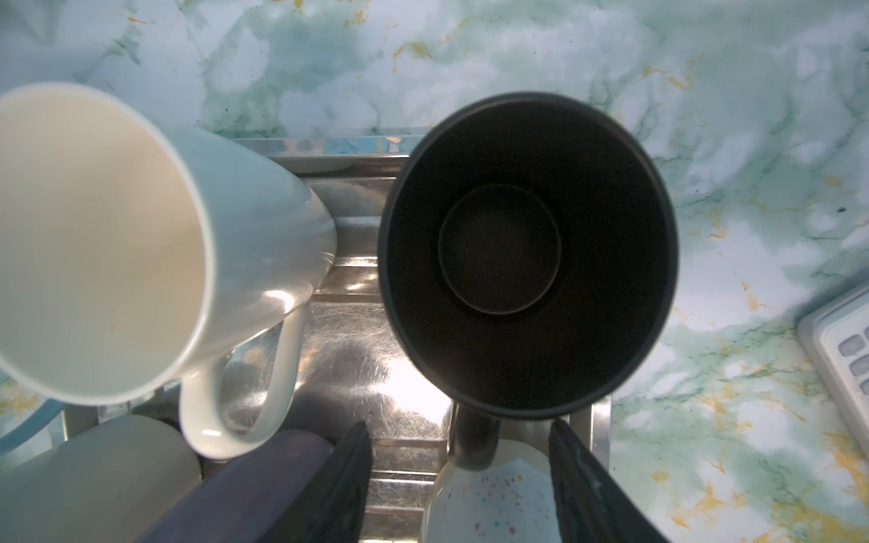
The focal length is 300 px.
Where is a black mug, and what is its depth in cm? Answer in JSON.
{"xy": [529, 245], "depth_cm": 17.2}
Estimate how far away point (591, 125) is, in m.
0.088
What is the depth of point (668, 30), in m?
0.166
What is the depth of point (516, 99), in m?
0.082
